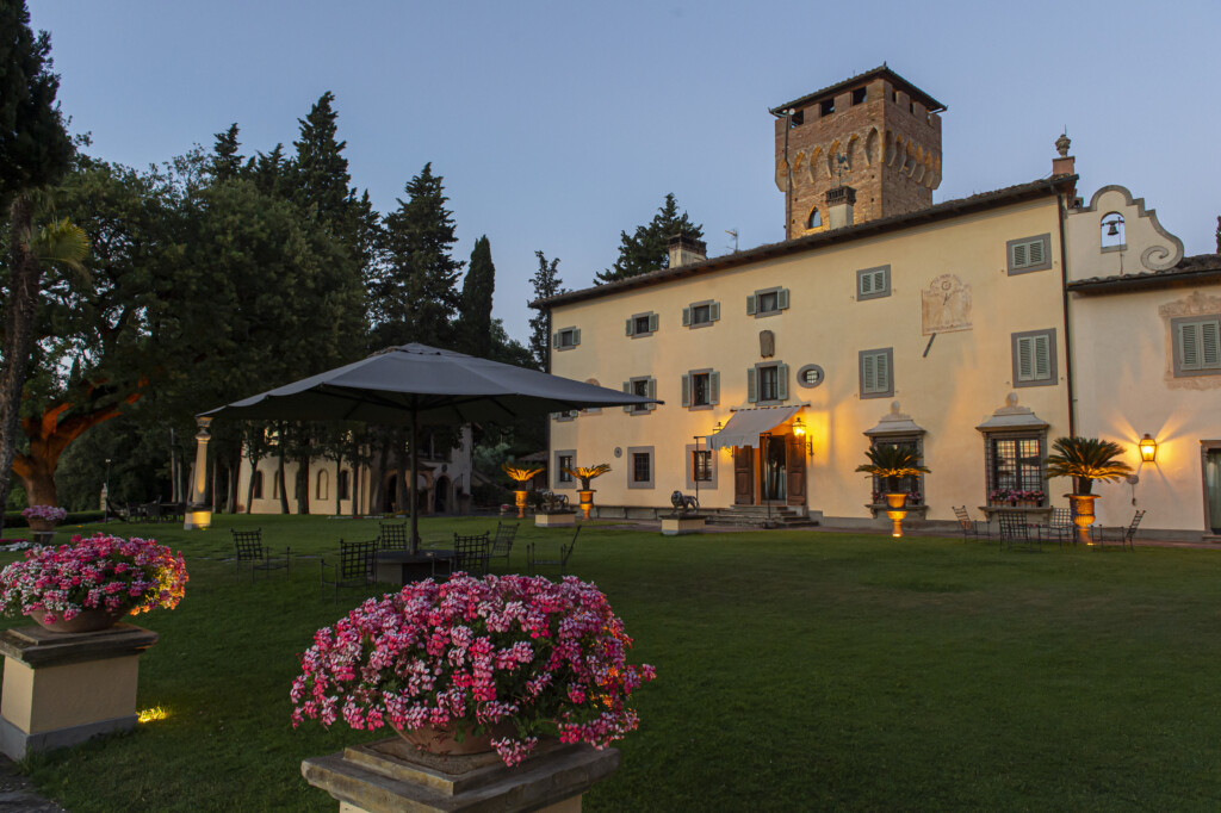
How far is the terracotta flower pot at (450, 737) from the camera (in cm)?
241.2
